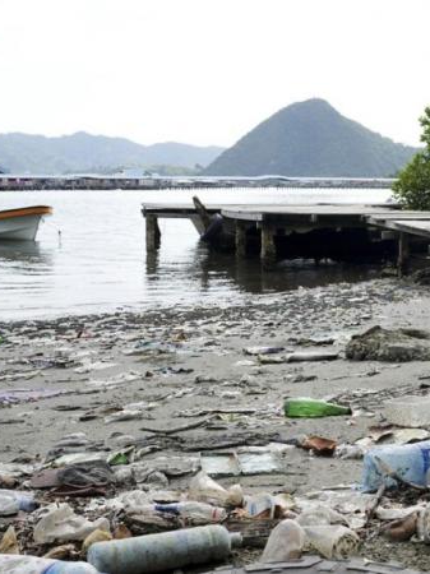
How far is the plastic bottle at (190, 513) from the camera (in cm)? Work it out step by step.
Opposite edges: (154, 504), (225, 518)
Physical span ≈ 28.1 cm
Span in the image = √((225 − 154)² + (518 − 504)²) = 72 px
Focal length ≈ 860 px
Depth = focal length × physical span / span in the image = 860 × 28.1 / 72 = 335.6 cm
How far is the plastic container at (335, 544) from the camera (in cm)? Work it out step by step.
Opposite edges: (304, 541), (359, 541)
Physical span ≈ 18.9 cm
Span in the image = 359 − 304 = 55 px
Depth = focal length × physical span / span in the image = 860 × 18.9 / 55 = 295.5 cm
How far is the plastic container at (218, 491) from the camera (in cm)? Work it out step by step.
Opposite edges: (189, 482), (242, 502)
Physical span ≈ 23.8 cm
Span in the image = √((242 − 189)² + (502 − 482)²) = 57 px
Depth = focal length × physical span / span in the image = 860 × 23.8 / 57 = 359.1 cm
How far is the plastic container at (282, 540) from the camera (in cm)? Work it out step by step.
Opposite edges: (266, 542), (305, 541)
Physical span ≈ 13.3 cm
Span in the image = √((305 − 266)² + (542 − 541)²) = 39 px
Depth = focal length × physical span / span in the image = 860 × 13.3 / 39 = 293.3 cm
